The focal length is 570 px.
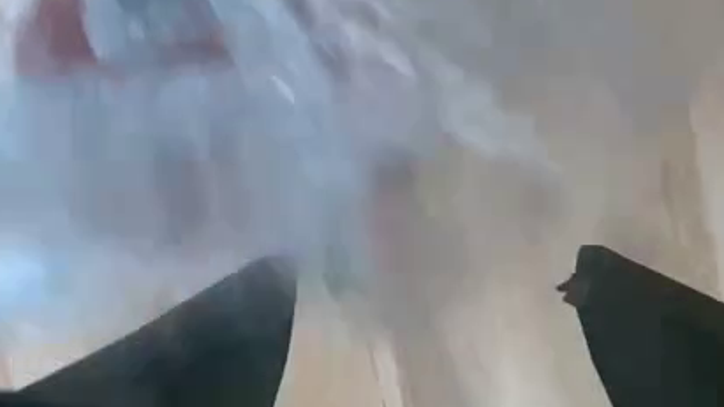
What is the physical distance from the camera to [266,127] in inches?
9.37

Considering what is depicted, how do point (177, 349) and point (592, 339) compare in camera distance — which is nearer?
point (177, 349)

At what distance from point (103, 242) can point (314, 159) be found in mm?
100

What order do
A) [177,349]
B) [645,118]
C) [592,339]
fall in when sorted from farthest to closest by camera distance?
[645,118]
[592,339]
[177,349]

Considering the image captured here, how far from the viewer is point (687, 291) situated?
0.274ft

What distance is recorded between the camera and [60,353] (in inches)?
10.22

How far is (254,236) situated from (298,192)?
2.7 centimetres

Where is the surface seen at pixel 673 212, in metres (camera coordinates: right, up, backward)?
(0.122, -0.003, -0.219)

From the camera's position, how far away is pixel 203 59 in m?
0.238

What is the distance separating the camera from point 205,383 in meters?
0.067

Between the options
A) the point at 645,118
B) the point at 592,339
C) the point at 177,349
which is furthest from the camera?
the point at 645,118

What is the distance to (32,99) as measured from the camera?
249 millimetres

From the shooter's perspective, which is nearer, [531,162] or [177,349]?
[177,349]

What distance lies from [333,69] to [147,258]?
114 millimetres

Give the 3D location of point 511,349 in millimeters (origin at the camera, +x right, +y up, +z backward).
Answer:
(61, -59, -233)

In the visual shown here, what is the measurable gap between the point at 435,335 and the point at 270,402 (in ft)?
0.498

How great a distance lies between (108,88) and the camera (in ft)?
0.802

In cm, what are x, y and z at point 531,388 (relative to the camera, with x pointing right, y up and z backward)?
(6.9, -7.5, -23.3)

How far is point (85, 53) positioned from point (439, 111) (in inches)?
6.00

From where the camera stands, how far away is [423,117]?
22.8 cm

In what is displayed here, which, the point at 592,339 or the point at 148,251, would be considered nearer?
the point at 592,339

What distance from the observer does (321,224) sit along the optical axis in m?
0.238

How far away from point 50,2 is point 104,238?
103 millimetres
